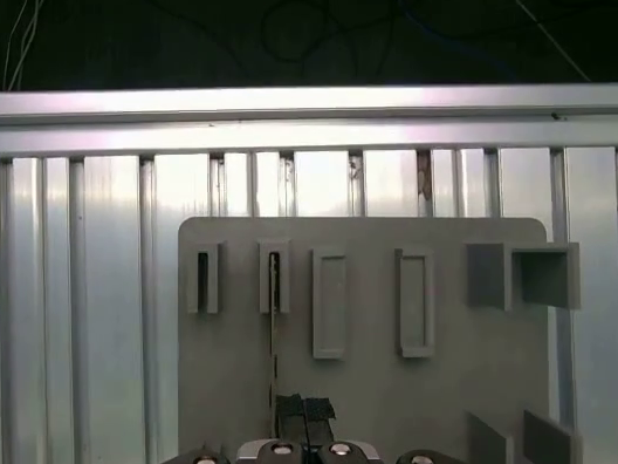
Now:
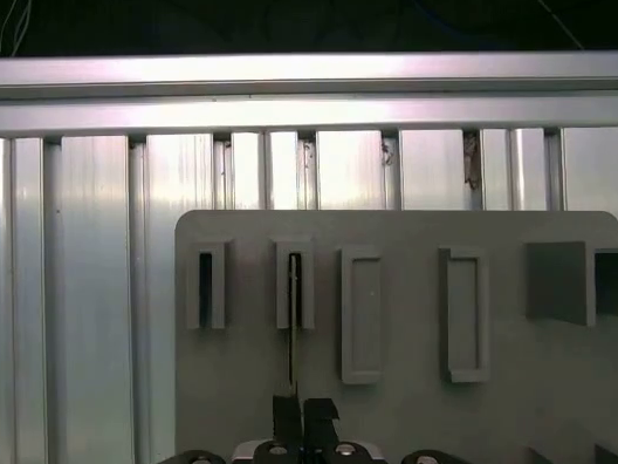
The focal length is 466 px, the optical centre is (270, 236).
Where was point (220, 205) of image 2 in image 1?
[215, 213]
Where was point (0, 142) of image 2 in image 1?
[34, 161]
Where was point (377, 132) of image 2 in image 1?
[345, 152]
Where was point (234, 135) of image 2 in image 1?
[227, 154]
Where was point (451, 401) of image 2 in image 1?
[404, 373]
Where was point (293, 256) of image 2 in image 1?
[272, 254]
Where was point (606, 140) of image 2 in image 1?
[536, 157]
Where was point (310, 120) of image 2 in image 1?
[290, 142]
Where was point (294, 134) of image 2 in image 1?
[276, 153]
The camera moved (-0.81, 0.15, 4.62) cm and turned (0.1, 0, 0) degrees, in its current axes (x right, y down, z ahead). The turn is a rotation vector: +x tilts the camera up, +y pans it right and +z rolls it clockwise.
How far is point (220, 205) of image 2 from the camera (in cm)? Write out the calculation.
Match in image 1: (215, 213)
Lens distortion: small
With the camera's turn undone = (215, 213) rotated by (-0.1, 0, 0) degrees = (215, 214)
Shift in y = 214 - 205 = 9 px, too small to triangulate
Depth ≈ 22.0 cm
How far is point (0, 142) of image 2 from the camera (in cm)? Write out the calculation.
Match in image 1: (34, 161)
Lens distortion: small
With the camera's turn undone = (34, 161) rotated by (-0.1, 0, 0) degrees = (34, 162)
Shift in x = 34 - 0 = 34 px
Pixels from centre = 34 - 270 = -236 px
Depth = (focal length · move right - pixels from centre · move ahead) / shift = (466 · (-0.81) - (-236) · 4.62) / 34 = (-377.46 - (-1090.32)) / 34 = 712.86 / 34 = 21.0 cm
